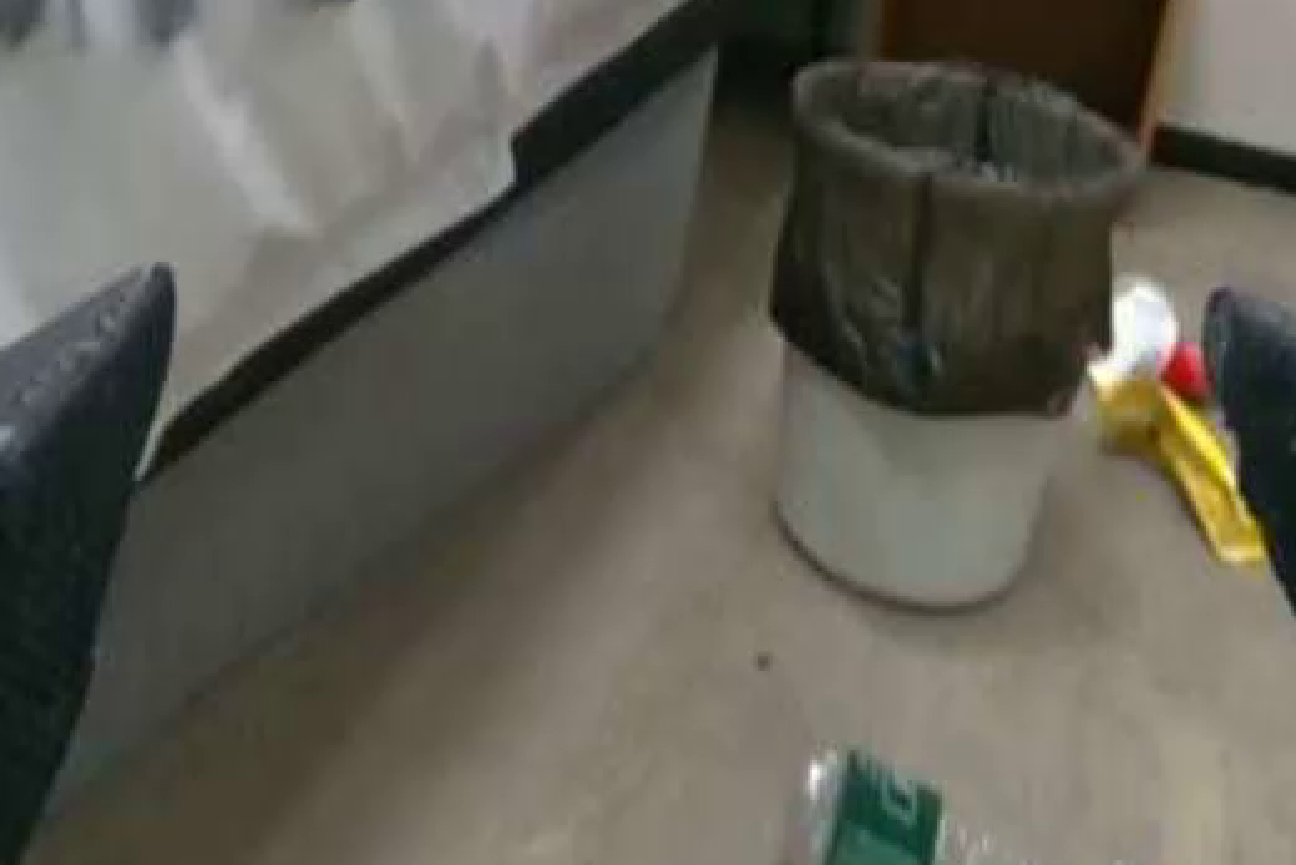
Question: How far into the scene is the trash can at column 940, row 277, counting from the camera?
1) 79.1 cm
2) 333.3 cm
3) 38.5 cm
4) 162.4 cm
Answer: 1

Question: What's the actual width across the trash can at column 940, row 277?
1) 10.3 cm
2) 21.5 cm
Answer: 2

